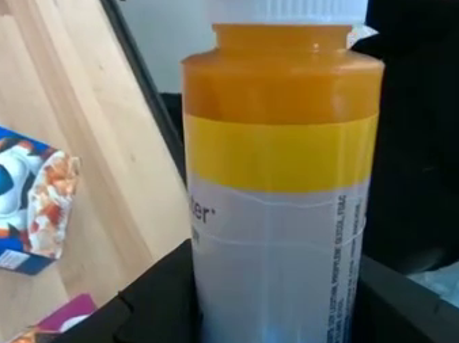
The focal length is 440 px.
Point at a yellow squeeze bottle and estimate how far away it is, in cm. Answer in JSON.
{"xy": [279, 179], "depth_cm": 6.6}
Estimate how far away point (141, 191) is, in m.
0.371
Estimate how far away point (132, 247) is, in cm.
34.3
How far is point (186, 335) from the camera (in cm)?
8.2
